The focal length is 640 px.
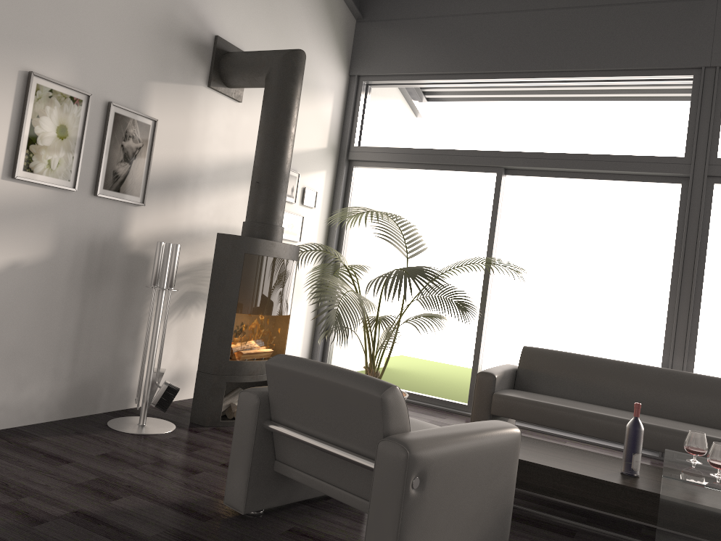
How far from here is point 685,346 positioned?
4940mm

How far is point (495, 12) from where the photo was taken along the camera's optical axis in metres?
5.78

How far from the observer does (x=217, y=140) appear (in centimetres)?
477

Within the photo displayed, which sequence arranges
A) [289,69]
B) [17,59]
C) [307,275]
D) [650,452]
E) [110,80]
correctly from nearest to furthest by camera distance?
[17,59] → [110,80] → [289,69] → [650,452] → [307,275]

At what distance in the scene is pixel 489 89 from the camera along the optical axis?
24.6 feet

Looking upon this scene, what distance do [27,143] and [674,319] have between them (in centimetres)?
461

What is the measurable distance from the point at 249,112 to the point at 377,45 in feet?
6.14

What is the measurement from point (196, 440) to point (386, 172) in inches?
174

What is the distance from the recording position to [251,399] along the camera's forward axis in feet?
9.01

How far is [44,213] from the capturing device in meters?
3.57

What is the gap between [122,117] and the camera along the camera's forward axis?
12.9 feet

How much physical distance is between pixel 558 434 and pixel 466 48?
349 centimetres

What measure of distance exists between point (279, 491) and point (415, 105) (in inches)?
230

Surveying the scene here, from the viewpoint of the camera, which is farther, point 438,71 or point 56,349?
point 438,71

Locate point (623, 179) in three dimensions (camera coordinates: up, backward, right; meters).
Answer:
(0.76, -5.36, 2.20)

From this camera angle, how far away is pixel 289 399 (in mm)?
2658

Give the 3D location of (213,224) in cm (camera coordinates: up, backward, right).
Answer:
(35, -485, -111)

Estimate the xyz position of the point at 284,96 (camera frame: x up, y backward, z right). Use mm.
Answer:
(1206, -4417, -526)

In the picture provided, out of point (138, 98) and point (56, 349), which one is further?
point (138, 98)

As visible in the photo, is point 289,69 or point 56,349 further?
point 289,69

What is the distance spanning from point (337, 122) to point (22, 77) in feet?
11.1

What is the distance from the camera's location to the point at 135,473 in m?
3.12

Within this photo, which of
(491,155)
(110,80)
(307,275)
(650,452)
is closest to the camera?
(110,80)
